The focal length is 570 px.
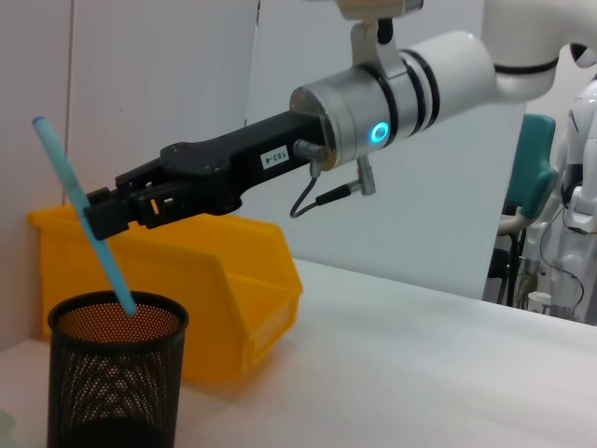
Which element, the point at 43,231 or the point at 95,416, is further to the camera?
the point at 43,231

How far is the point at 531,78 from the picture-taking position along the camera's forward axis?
411 millimetres

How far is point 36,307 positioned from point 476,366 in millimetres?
437

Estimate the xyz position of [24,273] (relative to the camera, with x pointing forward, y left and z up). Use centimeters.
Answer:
(50.5, 23.5, -4.2)

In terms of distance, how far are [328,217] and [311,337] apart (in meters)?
0.299

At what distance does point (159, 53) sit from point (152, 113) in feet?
0.216

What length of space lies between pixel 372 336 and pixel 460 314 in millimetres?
168

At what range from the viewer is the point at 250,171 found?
359 millimetres

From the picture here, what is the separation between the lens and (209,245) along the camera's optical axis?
1.934 ft

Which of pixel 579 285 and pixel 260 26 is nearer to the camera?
pixel 260 26

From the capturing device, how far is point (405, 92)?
0.381 meters

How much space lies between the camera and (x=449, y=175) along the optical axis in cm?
81.1

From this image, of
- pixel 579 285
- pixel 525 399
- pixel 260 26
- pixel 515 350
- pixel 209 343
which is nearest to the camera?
pixel 209 343

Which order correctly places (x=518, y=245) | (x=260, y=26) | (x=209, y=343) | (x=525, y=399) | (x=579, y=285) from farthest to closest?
1. (x=518, y=245)
2. (x=579, y=285)
3. (x=260, y=26)
4. (x=525, y=399)
5. (x=209, y=343)

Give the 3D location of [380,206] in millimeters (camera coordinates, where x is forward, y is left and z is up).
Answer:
(849, -131, 30)

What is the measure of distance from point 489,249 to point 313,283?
0.256 metres

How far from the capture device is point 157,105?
65.3cm

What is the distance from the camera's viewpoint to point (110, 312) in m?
0.389

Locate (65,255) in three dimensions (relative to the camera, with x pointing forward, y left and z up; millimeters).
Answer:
(499, 197, -25)

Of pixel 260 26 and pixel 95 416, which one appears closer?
pixel 95 416

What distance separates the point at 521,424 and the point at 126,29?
524 mm

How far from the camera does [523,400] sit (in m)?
0.540

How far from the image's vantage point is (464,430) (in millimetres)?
474
